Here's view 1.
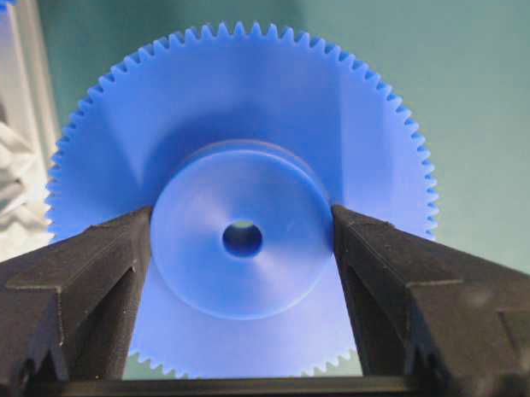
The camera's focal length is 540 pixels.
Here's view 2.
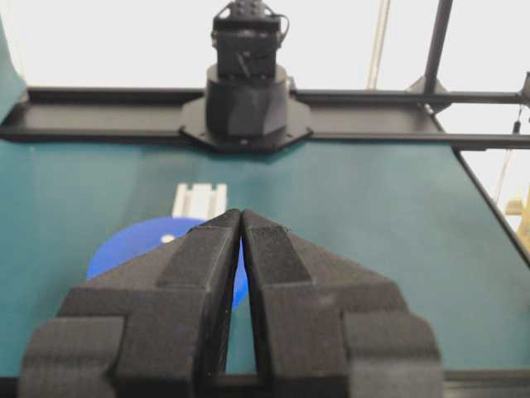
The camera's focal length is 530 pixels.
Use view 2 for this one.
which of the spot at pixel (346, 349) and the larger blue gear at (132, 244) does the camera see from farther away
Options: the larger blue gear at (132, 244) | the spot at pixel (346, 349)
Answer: the larger blue gear at (132, 244)
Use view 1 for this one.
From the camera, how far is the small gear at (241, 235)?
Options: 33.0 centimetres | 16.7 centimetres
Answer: 16.7 centimetres
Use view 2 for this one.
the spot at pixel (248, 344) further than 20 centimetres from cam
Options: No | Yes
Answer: Yes
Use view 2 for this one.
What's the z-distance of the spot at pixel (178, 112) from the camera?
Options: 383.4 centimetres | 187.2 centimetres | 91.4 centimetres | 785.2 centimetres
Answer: 91.4 centimetres
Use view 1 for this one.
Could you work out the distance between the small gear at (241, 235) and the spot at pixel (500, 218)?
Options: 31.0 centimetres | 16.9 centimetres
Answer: 16.9 centimetres
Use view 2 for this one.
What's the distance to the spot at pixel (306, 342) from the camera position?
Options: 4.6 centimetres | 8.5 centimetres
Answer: 8.5 centimetres
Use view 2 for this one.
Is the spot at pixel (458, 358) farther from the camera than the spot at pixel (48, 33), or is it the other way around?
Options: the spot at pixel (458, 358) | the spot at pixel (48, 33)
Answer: the spot at pixel (48, 33)
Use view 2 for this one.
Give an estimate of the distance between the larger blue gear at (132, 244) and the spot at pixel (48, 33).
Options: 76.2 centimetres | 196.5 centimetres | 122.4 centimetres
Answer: 76.2 centimetres
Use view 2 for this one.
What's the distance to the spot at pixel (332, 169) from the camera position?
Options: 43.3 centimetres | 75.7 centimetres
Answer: 75.7 centimetres
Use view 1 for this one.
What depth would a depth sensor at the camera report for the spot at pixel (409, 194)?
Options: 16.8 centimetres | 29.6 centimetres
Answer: 16.8 centimetres
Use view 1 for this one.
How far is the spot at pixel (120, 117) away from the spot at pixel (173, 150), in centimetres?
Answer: 1.8 centimetres.
